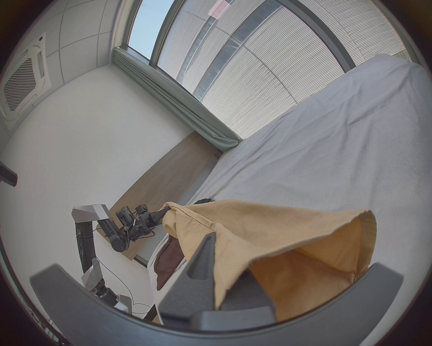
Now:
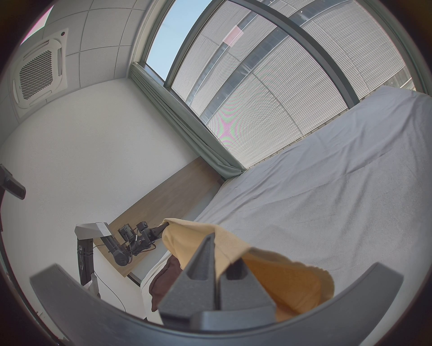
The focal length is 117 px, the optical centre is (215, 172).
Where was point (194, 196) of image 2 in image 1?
[192, 171]
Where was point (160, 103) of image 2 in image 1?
[147, 82]
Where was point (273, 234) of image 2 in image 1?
[274, 192]
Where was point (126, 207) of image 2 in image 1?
[124, 190]
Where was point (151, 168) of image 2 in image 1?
[145, 148]
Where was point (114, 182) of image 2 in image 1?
[110, 167]
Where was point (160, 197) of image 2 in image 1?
[158, 175]
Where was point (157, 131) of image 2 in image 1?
[147, 111]
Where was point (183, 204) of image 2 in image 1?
[182, 180]
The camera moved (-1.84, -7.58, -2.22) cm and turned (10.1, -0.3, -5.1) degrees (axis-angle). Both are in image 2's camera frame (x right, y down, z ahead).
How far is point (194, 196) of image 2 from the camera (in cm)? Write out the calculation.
In image 1: (192, 171)
Lens distortion: small
Corrected for the turn = (192, 171) rotated by (-10.1, 0.3, 5.1) degrees = (192, 190)
Shift in y = 190 - 196 = -6 px, too small to triangulate
Depth ≈ 123.7 cm
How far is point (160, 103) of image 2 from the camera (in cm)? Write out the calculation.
In image 1: (147, 82)
Lens distortion: too large to triangulate
Depth ≈ 135.0 cm
